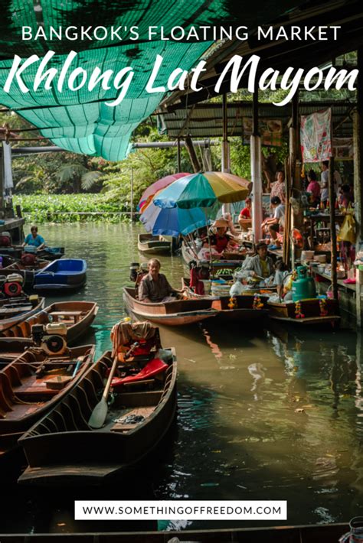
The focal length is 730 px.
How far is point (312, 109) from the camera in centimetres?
1931

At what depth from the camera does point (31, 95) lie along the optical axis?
306 inches

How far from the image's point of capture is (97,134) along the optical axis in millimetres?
12641

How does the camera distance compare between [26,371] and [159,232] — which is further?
[159,232]

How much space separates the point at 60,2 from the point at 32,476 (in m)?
3.75

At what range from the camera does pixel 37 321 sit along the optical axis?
1166 cm

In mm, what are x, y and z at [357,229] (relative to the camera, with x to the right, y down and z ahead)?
(3021, -717, 12477)

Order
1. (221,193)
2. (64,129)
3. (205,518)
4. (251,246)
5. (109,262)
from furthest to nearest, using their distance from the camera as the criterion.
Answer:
(109,262)
(251,246)
(221,193)
(64,129)
(205,518)

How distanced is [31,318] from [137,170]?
3032 cm

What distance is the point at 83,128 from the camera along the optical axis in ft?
36.7

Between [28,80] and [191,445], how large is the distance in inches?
160

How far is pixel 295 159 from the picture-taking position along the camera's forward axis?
14.4 metres

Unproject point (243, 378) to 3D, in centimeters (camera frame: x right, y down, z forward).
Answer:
(86, 150, 1012)

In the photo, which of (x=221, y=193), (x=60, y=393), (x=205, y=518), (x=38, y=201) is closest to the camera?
(x=205, y=518)

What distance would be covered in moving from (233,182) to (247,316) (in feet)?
10.5

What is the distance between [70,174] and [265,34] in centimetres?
4445

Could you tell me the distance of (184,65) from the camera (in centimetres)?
736

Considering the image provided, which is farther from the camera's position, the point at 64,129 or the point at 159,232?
the point at 159,232

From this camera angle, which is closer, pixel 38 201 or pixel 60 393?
pixel 60 393

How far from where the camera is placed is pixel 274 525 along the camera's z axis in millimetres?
5992

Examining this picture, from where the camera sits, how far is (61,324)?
380 inches

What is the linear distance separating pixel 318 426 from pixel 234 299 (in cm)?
437

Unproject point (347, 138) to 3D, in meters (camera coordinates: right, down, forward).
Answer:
(4.60, -3.69, 20.14)
